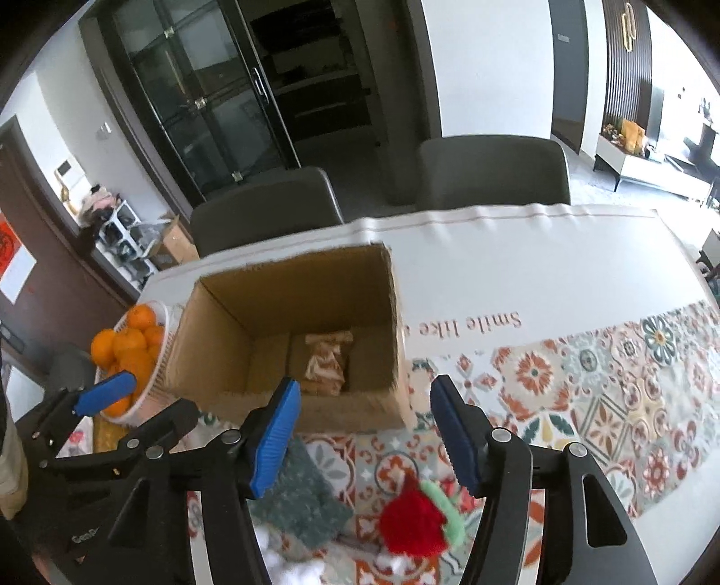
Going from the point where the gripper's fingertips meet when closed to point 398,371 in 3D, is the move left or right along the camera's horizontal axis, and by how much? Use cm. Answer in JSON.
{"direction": "right", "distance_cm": 2.3}

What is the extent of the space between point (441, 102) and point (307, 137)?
89.15 inches

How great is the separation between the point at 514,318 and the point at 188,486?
38.2cm

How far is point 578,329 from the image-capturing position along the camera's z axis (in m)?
0.30

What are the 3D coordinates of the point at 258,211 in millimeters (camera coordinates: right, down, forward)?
(-221, -206, 523)

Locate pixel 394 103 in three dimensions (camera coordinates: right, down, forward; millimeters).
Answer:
(155, -1040, 1112)

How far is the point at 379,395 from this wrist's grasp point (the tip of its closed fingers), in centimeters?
4.9

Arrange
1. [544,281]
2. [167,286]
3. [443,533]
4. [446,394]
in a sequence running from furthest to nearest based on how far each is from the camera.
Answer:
[167,286], [544,281], [443,533], [446,394]

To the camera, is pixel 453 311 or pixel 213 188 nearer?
pixel 453 311

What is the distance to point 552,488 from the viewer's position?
0.188 feet

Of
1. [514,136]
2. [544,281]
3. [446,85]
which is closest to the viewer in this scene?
[544,281]

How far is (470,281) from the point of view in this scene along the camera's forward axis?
0.39 metres

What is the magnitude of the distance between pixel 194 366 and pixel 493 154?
0.62 metres

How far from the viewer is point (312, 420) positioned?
0.24m

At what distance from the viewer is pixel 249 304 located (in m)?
0.33

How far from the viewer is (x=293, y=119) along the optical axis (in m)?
2.46

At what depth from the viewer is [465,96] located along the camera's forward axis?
869 millimetres

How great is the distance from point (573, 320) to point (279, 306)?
0.40 meters

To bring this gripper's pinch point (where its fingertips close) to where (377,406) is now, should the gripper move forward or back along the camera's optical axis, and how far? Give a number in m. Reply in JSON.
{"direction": "forward", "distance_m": 0.057}

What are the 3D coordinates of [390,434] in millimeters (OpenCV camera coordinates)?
(30, 141, 294)

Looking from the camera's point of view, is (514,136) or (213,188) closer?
(514,136)

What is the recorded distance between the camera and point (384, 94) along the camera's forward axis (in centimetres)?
107.1

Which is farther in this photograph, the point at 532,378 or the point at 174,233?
the point at 174,233

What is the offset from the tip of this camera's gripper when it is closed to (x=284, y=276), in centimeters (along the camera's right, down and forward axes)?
(-8.6, -7.2, 15.7)

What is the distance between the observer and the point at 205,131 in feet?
3.45

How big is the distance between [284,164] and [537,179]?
1.23m

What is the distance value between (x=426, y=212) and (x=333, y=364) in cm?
33.6
